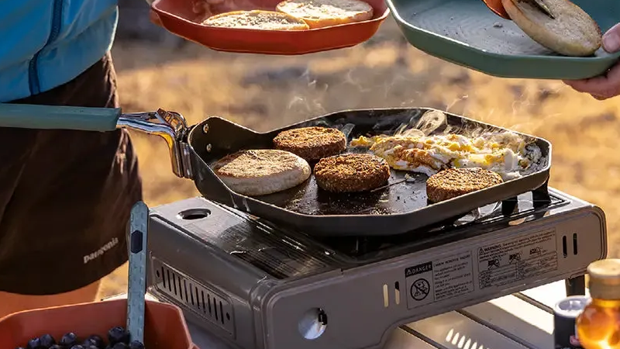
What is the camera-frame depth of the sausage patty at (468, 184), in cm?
201.0
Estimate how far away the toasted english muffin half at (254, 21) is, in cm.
212.2
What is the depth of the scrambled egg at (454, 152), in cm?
208.9
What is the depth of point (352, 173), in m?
2.027
